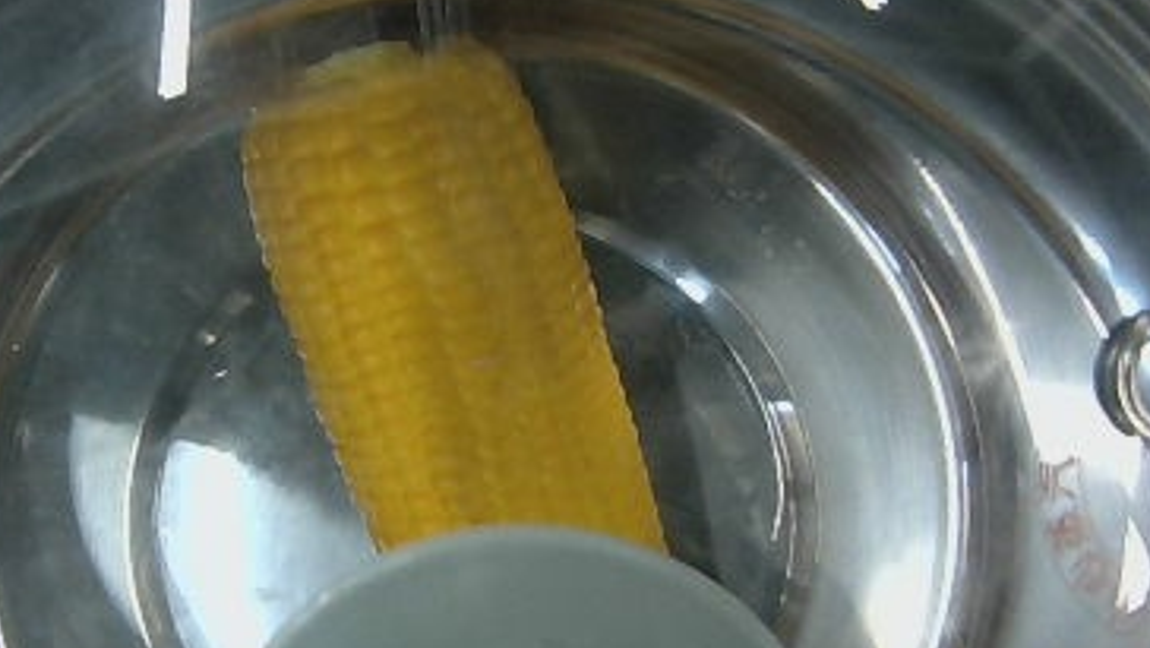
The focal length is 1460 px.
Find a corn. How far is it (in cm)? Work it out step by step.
Location: (440, 314)
Edges: (305, 364), (592, 276)
Size in pixels = sqrt((592 - 305)**2 + (364 - 276)**2) = 300 px
Actual size ~ 5.0 cm
Distance from the camera = focal length * actual size / size in pixels = 1460 * 5.0 / 300 = 24.3 cm
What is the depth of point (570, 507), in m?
0.24
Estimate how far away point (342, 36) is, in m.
0.22
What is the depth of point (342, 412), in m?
0.24
